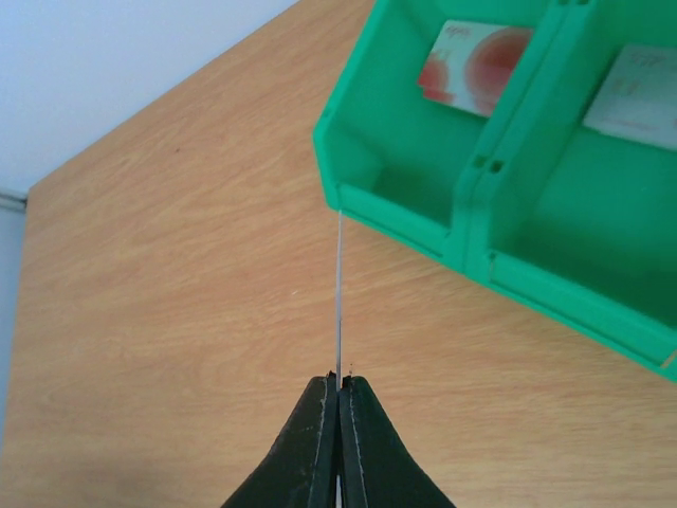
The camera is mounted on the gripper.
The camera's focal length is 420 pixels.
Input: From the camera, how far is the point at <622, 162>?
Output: 24.2 cm
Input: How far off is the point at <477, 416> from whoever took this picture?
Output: 26.3 cm
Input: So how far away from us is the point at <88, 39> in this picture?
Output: 45.0 cm
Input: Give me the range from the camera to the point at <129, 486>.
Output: 43.8 cm
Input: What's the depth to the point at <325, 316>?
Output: 34.1 cm
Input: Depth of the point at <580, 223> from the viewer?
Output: 24.9 cm
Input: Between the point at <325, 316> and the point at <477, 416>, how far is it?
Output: 13.6 cm
